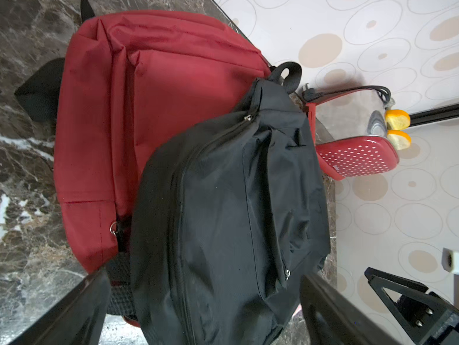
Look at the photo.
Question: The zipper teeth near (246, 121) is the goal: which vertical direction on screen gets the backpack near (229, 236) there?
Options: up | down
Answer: up

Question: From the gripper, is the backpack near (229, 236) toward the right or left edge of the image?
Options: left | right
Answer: right

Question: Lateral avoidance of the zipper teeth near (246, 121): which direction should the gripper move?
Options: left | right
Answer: left

